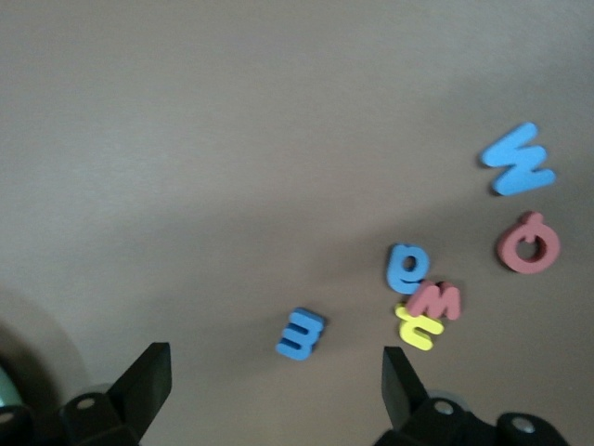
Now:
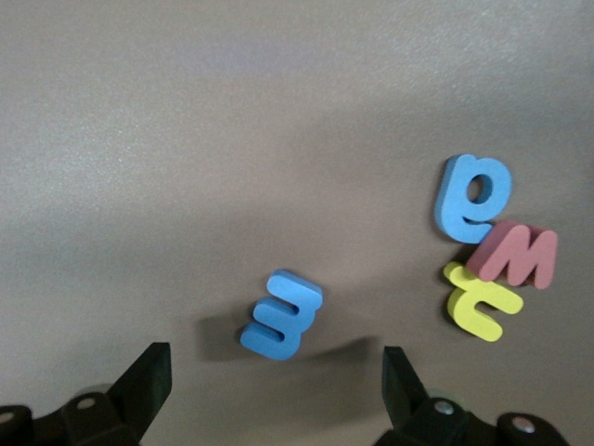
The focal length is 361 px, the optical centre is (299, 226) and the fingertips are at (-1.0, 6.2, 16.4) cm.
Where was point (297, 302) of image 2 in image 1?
[307, 327]
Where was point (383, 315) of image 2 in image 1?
[361, 335]
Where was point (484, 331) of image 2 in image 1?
[421, 344]
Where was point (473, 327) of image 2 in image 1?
[414, 342]
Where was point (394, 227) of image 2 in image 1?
[363, 284]
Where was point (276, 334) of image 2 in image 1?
[296, 345]
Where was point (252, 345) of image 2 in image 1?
[282, 351]
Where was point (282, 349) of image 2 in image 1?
[300, 354]
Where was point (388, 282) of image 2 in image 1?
[362, 316]
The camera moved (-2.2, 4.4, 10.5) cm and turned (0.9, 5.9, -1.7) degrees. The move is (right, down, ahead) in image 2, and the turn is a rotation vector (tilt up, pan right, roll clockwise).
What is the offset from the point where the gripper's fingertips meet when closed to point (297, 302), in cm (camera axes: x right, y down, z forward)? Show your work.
Same point in image 1: (307, 327)
Lens distortion: small
Without the rotation = (307, 327) rotated by (-0.9, -5.9, 1.7) degrees = (267, 333)
Parallax in y = 333 - 302 = 31 px
Pixels from centre = 333 - 226 = 107 px
Depth = (focal length · move down - pixels from centre · move ahead) / parallax = (361 · 4.4 - 107 · 10.5) / 31 = (1588.4 - 1123.5) / 31 = 464.9 / 31 = 15.0 cm
Right of the camera = (x - centre x) · depth / focal length = (297 - 299) · 15.0 / 361 = -0.1 cm
Down from the camera = (y - centre y) · depth / focal length = (302 - 226) · 15.0 / 361 = 3.2 cm
From the fingertips = (right, down, depth) - fingertips = (-0.1, 3.2, 15.0) - (-1.0, 6.2, 16.4) = (0.9, -3.0, -1.4) cm
Between the fingers? no
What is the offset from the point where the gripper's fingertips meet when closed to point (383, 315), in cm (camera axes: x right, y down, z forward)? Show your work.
Same point in image 1: (361, 335)
Lens distortion: small
Without the rotation = (361, 335) rotated by (-0.9, -5.9, 1.7) degrees = (320, 341)
Parallax in x = 320 - 383 = -63 px
Pixels from centre = 320 - 299 = 21 px
Depth = (focal length · move right - pixels from centre · move ahead) / parallax = (361 · (-2.2) - 21 · 10.5) / (-63) = (-794.2 - 220.5) / (-63) = -1014.7 / (-63) = 16.1 cm
Right of the camera = (x - centre x) · depth / focal length = (383 - 299) · 16.1 / 361 = 3.7 cm
Down from the camera = (y - centre y) · depth / focal length = (315 - 226) · 16.1 / 361 = 4.0 cm
From the fingertips = (right, down, depth) - fingertips = (3.7, 4.0, 16.1) - (-1.0, 6.2, 16.4) = (4.7, -2.2, -0.3) cm
Between the fingers? no
